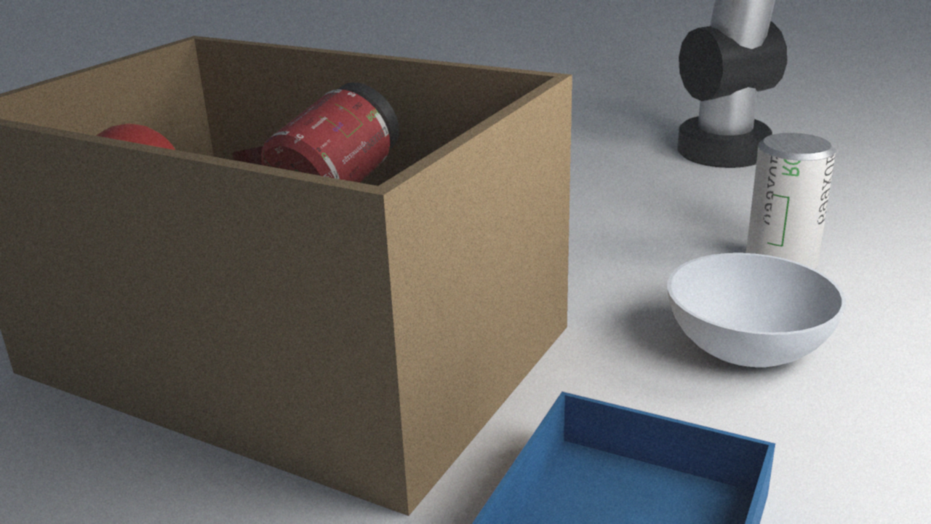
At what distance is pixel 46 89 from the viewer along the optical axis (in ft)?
2.333

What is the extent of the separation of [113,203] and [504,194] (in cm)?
25.7

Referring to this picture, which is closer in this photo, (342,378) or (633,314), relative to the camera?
(342,378)

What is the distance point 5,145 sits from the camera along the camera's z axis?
0.622 meters

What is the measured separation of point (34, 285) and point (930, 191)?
917 mm

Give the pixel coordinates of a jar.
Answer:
(337, 135)

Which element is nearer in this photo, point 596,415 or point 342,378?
point 342,378

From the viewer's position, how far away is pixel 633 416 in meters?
0.601

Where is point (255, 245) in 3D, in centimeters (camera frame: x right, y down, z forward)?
(-12.5, -1.0, 54.3)

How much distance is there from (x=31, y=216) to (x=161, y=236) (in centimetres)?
12.7

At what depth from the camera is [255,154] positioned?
2.420 feet

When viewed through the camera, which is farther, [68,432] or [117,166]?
[68,432]

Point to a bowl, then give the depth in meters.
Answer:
[754,307], 0.776 meters

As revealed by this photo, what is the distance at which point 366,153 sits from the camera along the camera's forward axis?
683 millimetres

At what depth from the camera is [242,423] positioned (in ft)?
2.041

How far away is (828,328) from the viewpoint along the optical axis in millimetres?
675

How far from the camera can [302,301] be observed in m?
0.543

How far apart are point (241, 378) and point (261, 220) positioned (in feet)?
0.417

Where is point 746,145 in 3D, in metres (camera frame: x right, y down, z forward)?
(0.337, -0.140, 1.089)
